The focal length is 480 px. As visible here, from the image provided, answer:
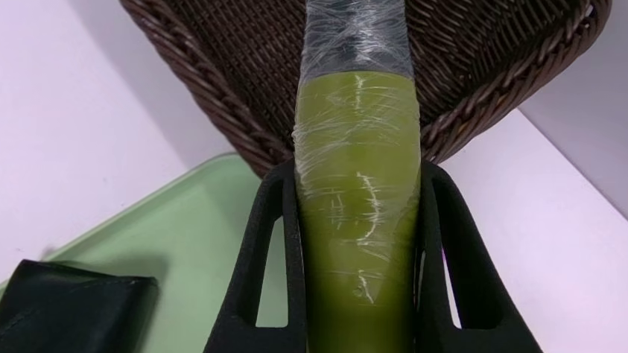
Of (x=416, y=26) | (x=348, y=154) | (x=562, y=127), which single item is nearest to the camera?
(x=348, y=154)

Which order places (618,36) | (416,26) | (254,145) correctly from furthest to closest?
(416,26), (618,36), (254,145)

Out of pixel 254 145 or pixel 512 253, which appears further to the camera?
pixel 512 253

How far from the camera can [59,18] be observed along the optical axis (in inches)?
13.60

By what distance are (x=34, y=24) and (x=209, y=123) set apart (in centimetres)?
15.0

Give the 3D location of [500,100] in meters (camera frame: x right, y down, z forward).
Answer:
(0.083, -0.034, 0.216)

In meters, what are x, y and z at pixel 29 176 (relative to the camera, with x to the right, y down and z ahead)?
(-0.174, 0.000, 0.292)

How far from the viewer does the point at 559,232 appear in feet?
1.003

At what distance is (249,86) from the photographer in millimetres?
320

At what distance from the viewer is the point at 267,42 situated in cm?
33.6

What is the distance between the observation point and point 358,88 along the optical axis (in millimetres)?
97

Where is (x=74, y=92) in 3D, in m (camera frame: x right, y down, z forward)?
(-0.159, -0.056, 0.320)

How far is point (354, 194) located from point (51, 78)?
0.302 m

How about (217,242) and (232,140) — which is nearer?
(232,140)

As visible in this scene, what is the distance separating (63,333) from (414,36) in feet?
0.919

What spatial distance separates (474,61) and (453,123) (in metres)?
0.123

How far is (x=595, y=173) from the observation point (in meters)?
0.315

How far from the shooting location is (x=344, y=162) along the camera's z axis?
96 millimetres

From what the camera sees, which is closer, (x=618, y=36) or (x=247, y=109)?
(x=247, y=109)

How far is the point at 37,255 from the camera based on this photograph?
0.893 ft

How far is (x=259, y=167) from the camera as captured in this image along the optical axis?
0.201 meters

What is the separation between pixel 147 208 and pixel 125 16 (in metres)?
0.152

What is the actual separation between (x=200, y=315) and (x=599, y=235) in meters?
0.251
